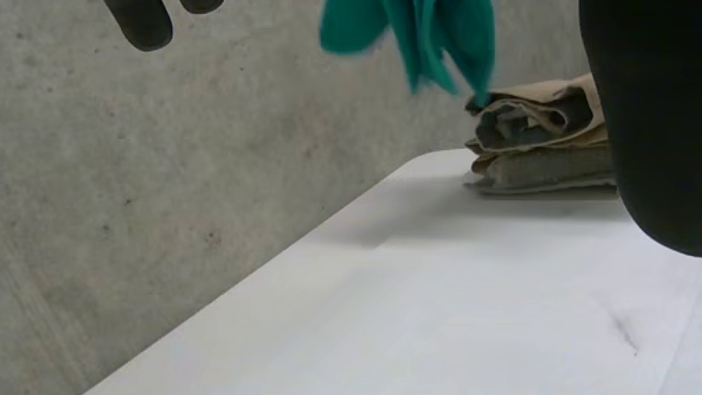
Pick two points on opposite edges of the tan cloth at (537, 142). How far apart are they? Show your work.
Actual size ≈ 12.2 cm
Edge pixels: (528, 85), (545, 189)
Size in pixels = √((545 - 528)² + (189 - 85)²) = 105 px
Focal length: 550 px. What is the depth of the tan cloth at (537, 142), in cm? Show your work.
Distance = focal length × actual size / size in pixels = 550 × 12.2 / 105 = 63.9 cm
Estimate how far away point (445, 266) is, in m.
0.572
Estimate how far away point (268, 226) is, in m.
0.787
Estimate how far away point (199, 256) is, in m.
0.712
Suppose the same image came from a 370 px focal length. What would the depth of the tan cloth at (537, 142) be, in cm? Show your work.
Distance = focal length × actual size / size in pixels = 370 × 12.2 / 105 = 43.0 cm
